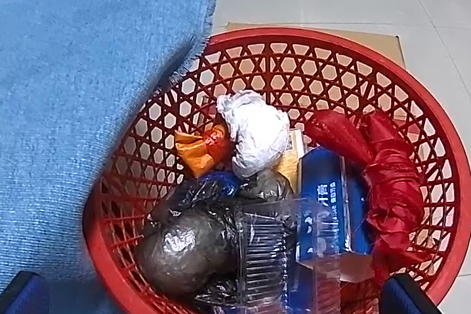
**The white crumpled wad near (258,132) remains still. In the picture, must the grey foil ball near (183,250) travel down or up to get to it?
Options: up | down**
up

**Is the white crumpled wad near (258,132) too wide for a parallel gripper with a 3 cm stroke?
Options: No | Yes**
Yes

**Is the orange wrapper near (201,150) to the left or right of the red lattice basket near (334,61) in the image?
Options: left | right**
left

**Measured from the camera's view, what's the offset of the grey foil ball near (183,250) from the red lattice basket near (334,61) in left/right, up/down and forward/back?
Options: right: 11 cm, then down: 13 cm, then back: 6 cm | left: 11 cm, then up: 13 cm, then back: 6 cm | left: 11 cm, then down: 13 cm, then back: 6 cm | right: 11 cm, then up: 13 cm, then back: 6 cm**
left: 11 cm, then down: 13 cm, then back: 6 cm

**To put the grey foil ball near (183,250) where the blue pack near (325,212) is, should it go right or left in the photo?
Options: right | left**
right

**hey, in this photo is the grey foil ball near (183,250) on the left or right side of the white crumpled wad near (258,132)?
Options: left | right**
left

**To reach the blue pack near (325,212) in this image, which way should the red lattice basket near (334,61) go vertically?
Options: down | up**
down

